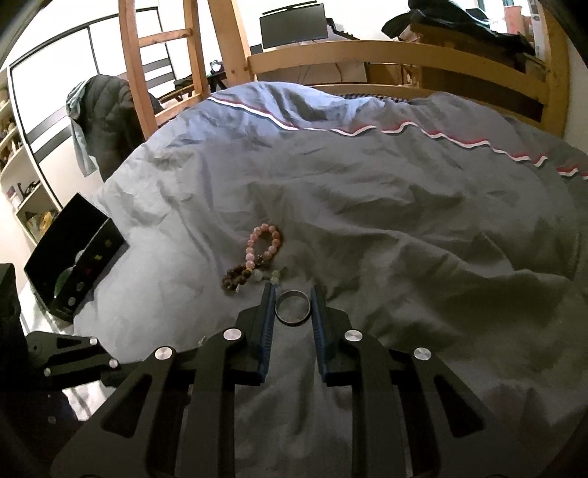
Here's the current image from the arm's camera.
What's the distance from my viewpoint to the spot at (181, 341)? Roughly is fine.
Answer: 168 millimetres.
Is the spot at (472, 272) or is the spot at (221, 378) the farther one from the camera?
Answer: The spot at (472, 272).
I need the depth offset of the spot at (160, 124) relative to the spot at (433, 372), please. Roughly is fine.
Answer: 504 millimetres.
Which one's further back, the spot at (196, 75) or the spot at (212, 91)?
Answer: The spot at (212, 91).
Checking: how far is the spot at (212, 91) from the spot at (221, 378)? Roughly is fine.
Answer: 1884 millimetres.
